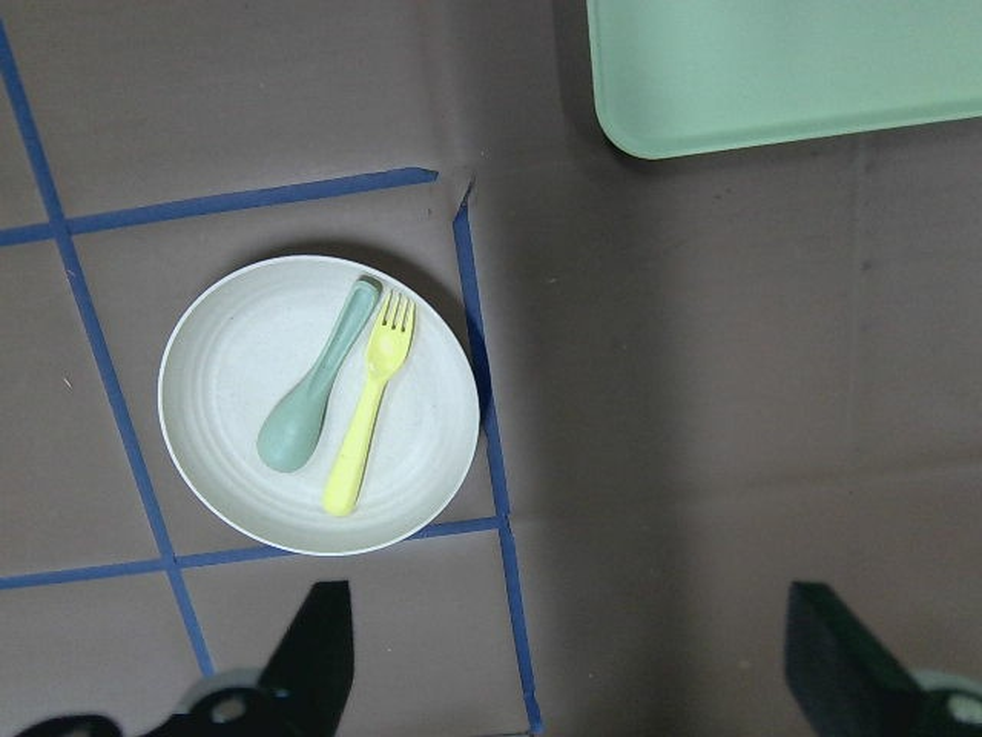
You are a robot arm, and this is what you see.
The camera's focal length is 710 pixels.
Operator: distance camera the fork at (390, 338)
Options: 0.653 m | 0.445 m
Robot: 0.445 m
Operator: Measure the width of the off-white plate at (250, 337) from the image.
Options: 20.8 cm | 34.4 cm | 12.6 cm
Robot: 20.8 cm
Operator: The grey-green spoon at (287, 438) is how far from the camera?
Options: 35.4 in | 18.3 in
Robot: 18.3 in
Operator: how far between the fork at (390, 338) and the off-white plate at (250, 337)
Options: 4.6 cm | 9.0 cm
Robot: 9.0 cm
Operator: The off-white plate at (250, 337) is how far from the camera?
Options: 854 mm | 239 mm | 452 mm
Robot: 452 mm
